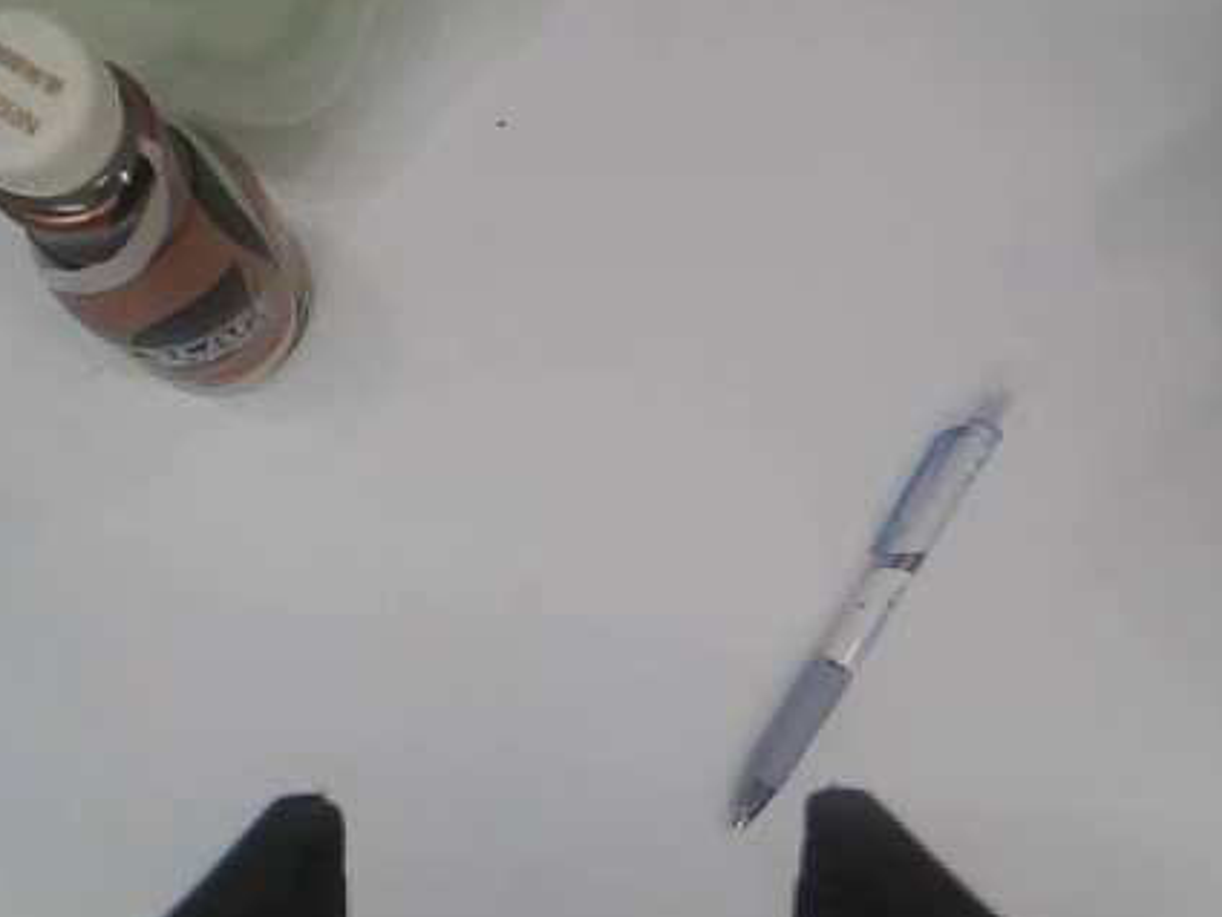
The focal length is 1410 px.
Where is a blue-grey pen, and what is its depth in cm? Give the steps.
Pixel: (961, 451)
Edge pixels: (735, 825), (979, 419)
Size in the image = √((979 − 735)² + (825 − 419)²) = 474 px
Physical size ≈ 13.7 cm
Distance from the camera = focal length × physical size / size in the image = 1410 × 13.7 / 474 = 40.8 cm
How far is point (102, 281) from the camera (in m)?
0.319
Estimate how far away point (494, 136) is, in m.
0.430
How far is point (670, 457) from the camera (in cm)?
42.1
